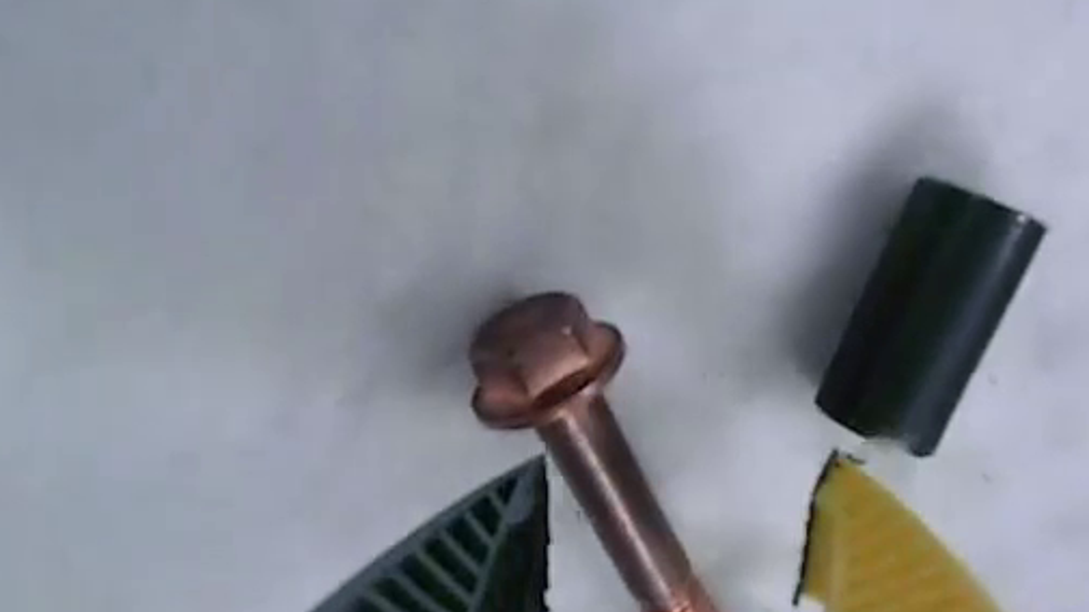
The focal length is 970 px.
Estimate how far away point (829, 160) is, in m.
0.140
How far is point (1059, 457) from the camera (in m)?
0.161
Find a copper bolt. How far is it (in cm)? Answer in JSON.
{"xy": [611, 507], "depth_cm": 13.4}
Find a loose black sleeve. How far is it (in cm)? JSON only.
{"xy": [930, 315], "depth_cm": 13.3}
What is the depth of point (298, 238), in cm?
12.7
